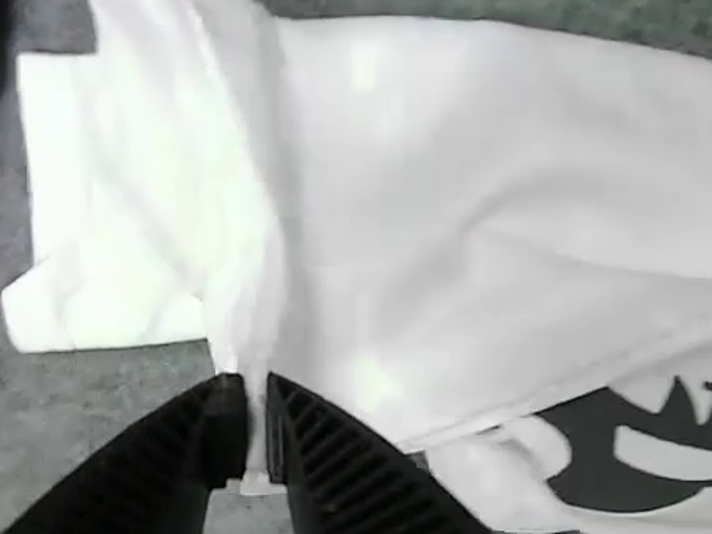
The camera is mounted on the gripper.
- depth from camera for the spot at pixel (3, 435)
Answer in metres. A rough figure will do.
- In camera coordinates, the spot at pixel (3, 435) has a depth of 0.22 metres.
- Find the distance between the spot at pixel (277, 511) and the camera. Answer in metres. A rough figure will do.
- In this image, the depth of the spot at pixel (277, 511) is roughly 0.22 metres.
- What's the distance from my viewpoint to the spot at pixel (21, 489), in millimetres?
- The camera sees the spot at pixel (21, 489) at a depth of 224 millimetres.
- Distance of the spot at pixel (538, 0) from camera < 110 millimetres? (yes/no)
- No.
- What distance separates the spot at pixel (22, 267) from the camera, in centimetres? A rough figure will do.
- The spot at pixel (22, 267) appears at a camera distance of 20 centimetres.
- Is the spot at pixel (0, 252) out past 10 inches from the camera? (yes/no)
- No.
